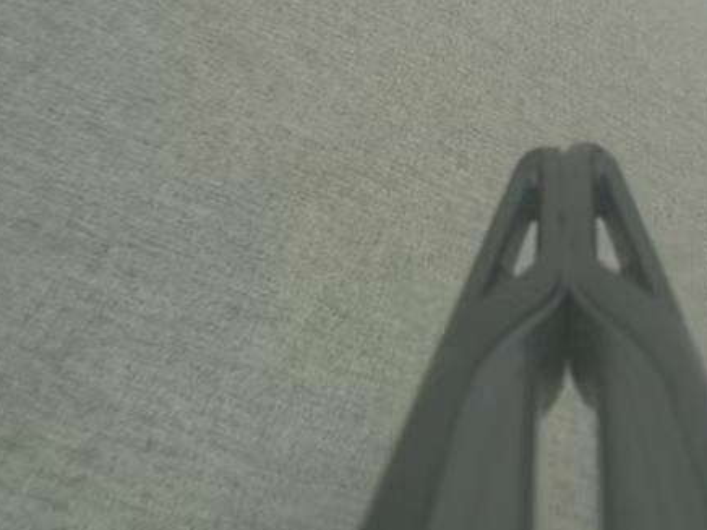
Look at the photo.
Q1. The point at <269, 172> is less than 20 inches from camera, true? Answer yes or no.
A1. yes

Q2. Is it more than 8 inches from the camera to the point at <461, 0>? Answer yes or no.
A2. yes

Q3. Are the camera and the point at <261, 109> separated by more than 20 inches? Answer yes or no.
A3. no

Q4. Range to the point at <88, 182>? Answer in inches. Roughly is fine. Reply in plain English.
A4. The distance between the lens and the point at <88, 182> is 9 inches.

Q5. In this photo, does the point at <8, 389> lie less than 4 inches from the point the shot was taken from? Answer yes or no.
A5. no

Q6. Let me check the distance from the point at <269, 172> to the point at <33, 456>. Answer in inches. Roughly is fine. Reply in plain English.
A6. Measured in 3D, the distance from the point at <269, 172> to the point at <33, 456> is 3 inches.

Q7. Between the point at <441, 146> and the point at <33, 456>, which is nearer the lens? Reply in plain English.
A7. When the point at <33, 456> and the point at <441, 146> are compared by distance to the camera, the closer is the point at <33, 456>.

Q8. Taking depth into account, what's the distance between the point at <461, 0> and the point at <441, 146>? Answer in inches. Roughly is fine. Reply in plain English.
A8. The straight-line distance between the point at <461, 0> and the point at <441, 146> is 3 inches.

